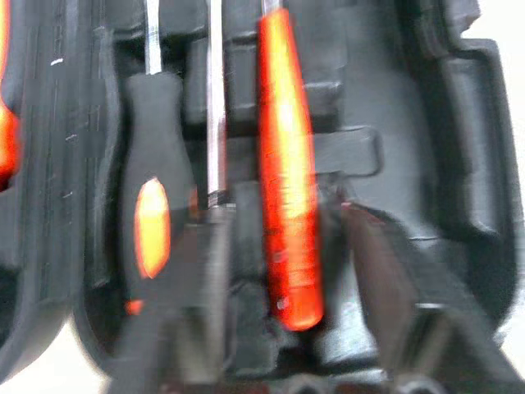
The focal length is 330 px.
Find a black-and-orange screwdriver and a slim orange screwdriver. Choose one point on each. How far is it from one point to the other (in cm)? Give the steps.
Black-and-orange screwdriver: pixel (157, 184), depth: about 10.0 cm
Slim orange screwdriver: pixel (287, 139), depth: about 10.5 cm
Offset across the image: about 4.3 cm
Depth offset = 10.5 - 10.0 = 0.5 cm
Distance = sqrt(offset across the image^2 + depth offset^2) = sqrt(4.3^2 + 0.5^2) = 4.3 cm
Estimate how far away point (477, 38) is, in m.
0.114
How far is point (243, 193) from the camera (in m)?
0.110
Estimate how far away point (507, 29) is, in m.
0.143
